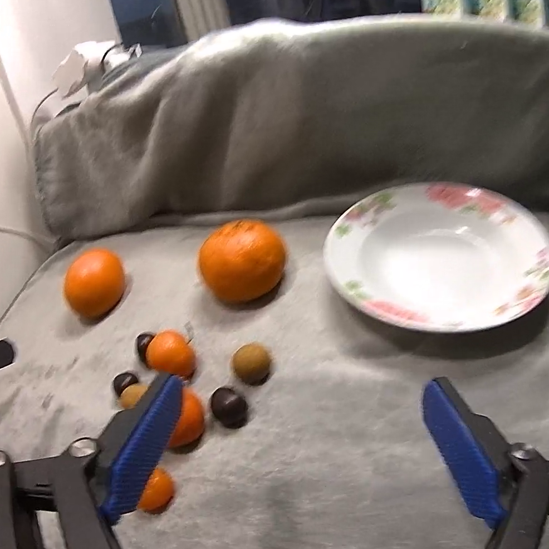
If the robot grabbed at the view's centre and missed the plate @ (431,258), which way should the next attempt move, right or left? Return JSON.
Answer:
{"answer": "right"}
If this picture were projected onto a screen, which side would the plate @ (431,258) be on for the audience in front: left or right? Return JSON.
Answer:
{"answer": "right"}
